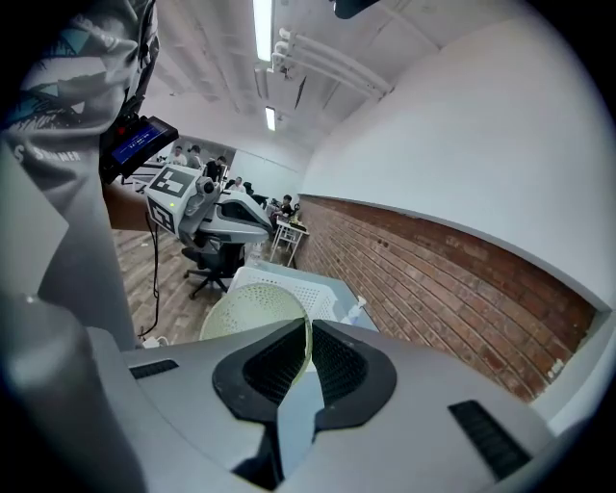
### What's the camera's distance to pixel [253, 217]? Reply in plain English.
From the viewpoint of this photo, pixel [253, 217] is 0.22 meters away.

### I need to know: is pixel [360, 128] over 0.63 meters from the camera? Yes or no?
yes

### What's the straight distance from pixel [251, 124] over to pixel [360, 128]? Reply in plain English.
Pixel [251, 124] and pixel [360, 128] sit about 3.88 meters from each other.

